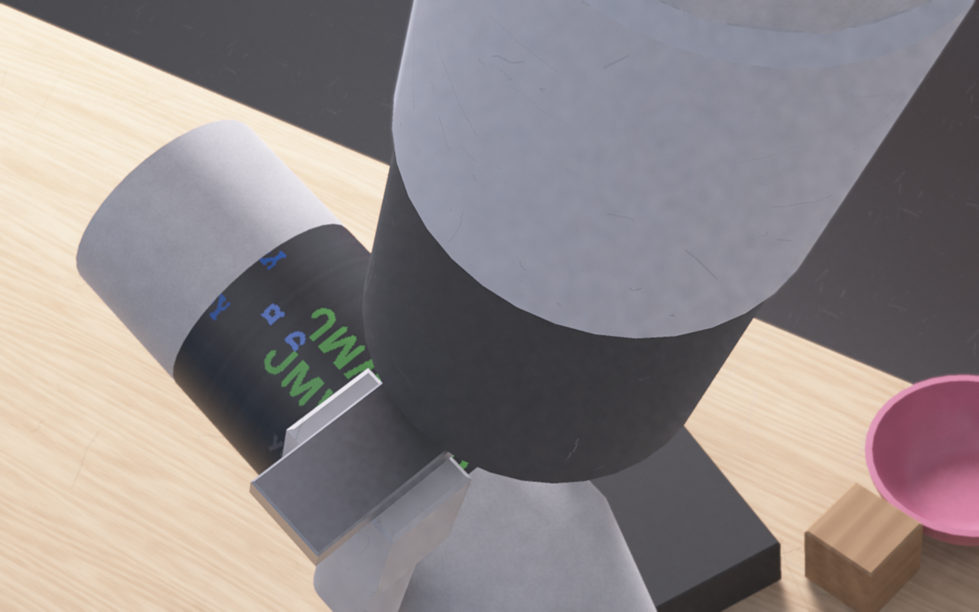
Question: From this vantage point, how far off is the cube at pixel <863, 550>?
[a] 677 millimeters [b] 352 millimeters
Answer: a

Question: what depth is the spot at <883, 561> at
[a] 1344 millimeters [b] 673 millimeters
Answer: b

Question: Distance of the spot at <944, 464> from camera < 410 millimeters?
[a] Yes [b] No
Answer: b

